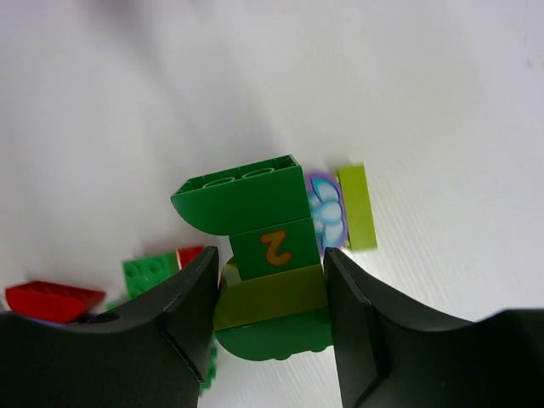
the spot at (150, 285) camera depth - 0.22 m
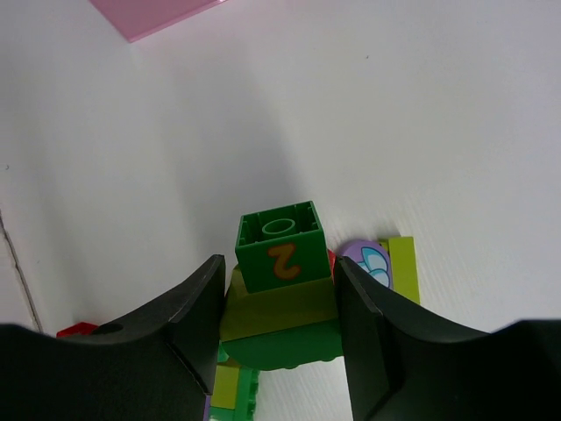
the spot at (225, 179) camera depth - 0.30 m
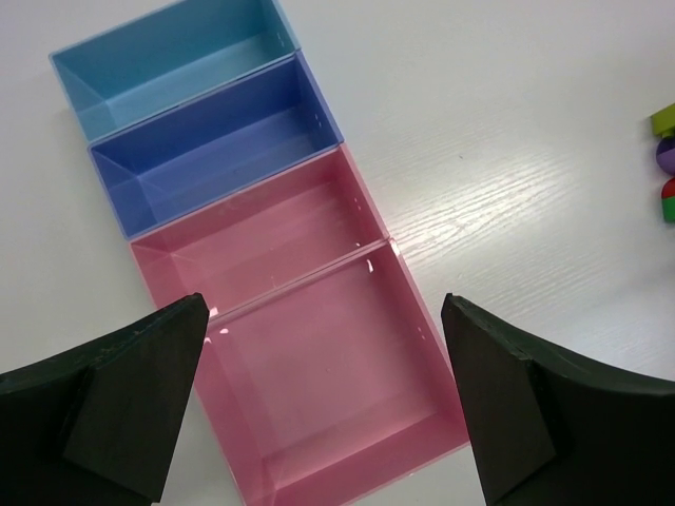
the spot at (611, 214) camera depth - 0.36 m
